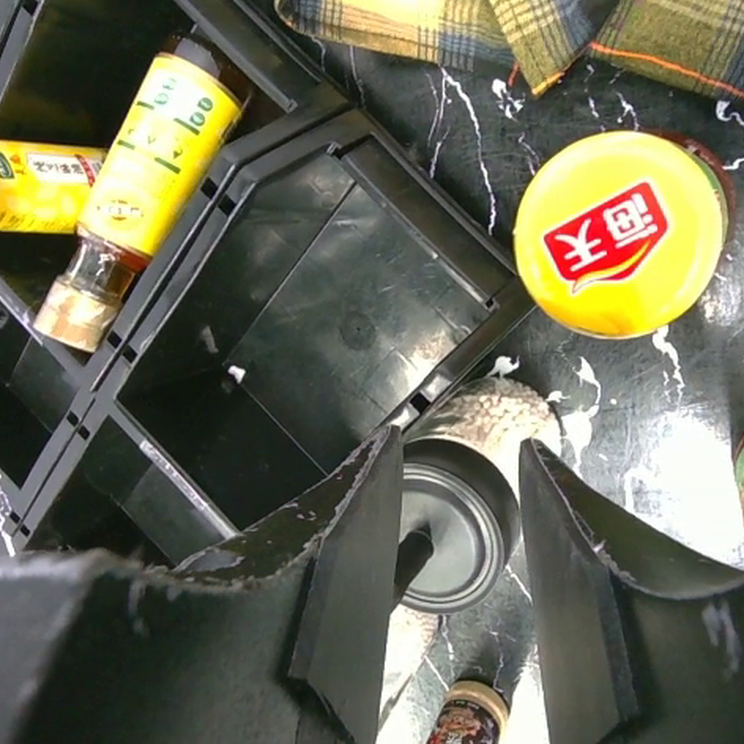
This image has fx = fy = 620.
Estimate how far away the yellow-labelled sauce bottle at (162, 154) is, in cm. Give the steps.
Actual size ≈ 15.4 cm
Edge pixels: (68, 344), (216, 49)
Size in the image = sqrt((216 - 68)^2 + (344 - 49)^2) = 330 px
Distance = focal length * actual size / size in the image = 620 * 15.4 / 330 = 28.9 cm
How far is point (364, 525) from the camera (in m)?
0.103
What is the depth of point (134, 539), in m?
0.421
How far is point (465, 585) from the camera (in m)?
0.220
